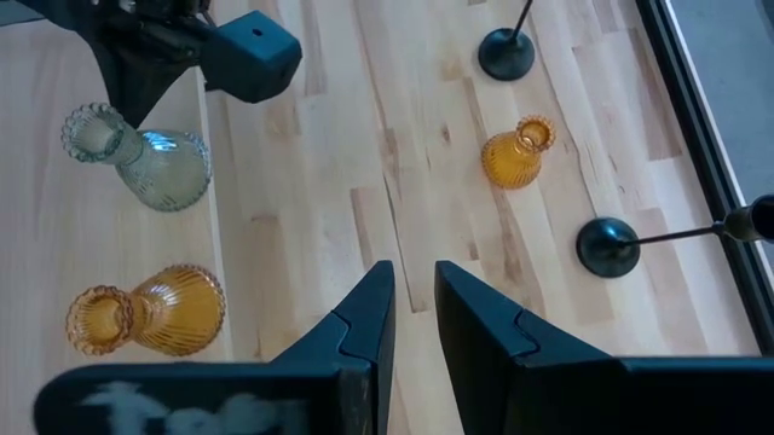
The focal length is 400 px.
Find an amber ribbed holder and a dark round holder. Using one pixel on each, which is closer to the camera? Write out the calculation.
Amber ribbed holder: pixel (165, 315), depth ≈ 27.1 cm
Dark round holder: pixel (506, 54), depth ≈ 47.5 cm
Compare the depths: 27.1 < 47.5
Closer: amber ribbed holder
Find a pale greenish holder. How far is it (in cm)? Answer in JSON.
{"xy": [160, 157], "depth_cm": 29.9}
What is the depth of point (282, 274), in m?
0.455
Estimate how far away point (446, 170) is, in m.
0.469
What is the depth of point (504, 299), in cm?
8.1
